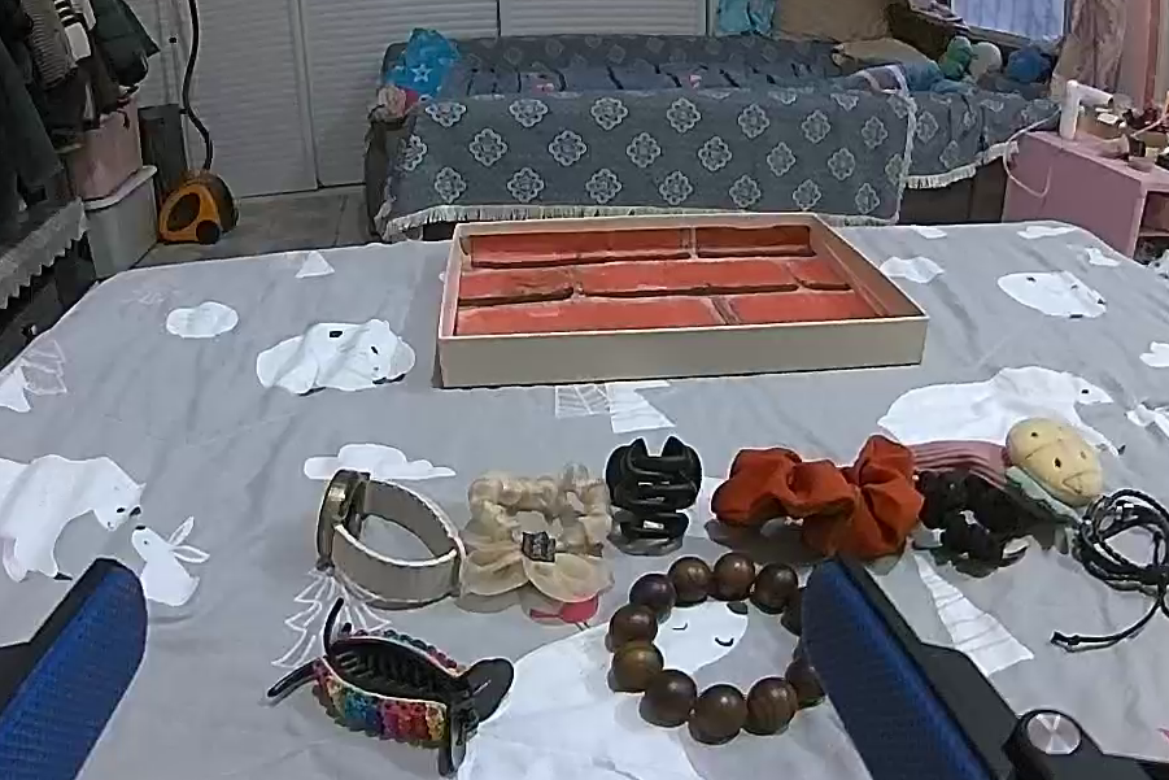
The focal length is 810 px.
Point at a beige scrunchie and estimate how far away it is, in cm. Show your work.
Pixel: (567, 508)
Opposite edges: (463, 534), (609, 534)
Apparent size = 609 - 463 = 146 px
Actual size ≈ 6.4 cm
Depth = focal length × actual size / apparent size = 810 × 6.4 / 146 = 35.5 cm
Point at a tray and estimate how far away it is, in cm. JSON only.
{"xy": [559, 296], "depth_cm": 63.6}
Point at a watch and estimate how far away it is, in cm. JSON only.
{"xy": [393, 583], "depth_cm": 33.0}
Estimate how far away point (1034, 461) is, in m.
0.33
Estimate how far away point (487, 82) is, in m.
2.93
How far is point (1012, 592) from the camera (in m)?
0.29
